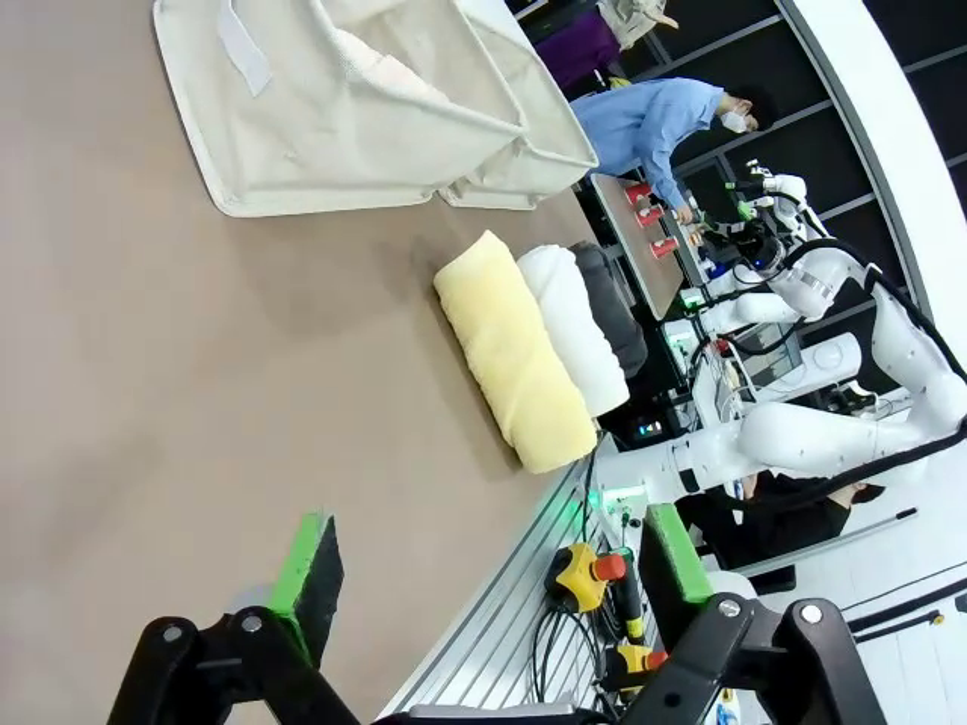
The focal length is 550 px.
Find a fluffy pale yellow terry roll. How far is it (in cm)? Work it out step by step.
Pixel: (488, 302)
Edges: (463, 253), (565, 463)
Size in pixels = √((565 - 463)² + (463 - 253)²) = 233 px
Actual size ≈ 20.7 cm
Depth = focal length · actual size / size in pixels = 550 · 20.7 / 233 = 48.9 cm
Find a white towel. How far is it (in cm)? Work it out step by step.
Pixel: (549, 268)
Edges: (540, 246), (610, 410)
Size in pixels = √((610 - 540)² + (410 - 246)²) = 178 px
Actual size ≈ 20.7 cm
Depth = focal length · actual size / size in pixels = 550 · 20.7 / 178 = 64.0 cm
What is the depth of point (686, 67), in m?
3.744
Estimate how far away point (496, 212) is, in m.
0.706
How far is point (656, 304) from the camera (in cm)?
196.9
